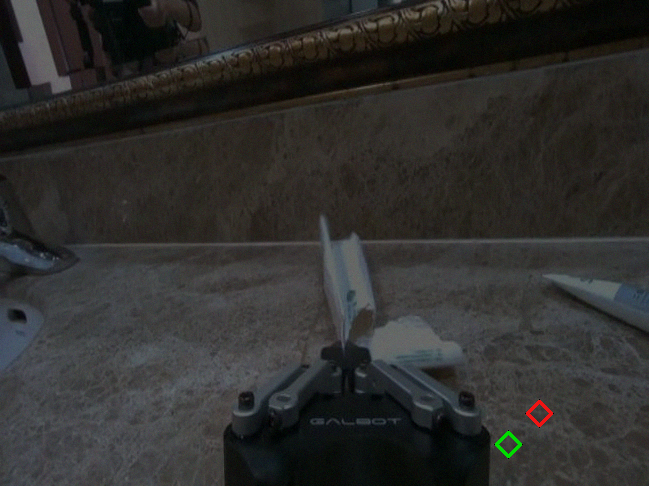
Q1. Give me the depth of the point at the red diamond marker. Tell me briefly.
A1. 177 millimetres or so.

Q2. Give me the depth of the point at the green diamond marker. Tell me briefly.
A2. The point at the green diamond marker sits about 166 millimetres away.

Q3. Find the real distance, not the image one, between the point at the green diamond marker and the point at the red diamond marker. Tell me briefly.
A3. roughly 27 millimetres

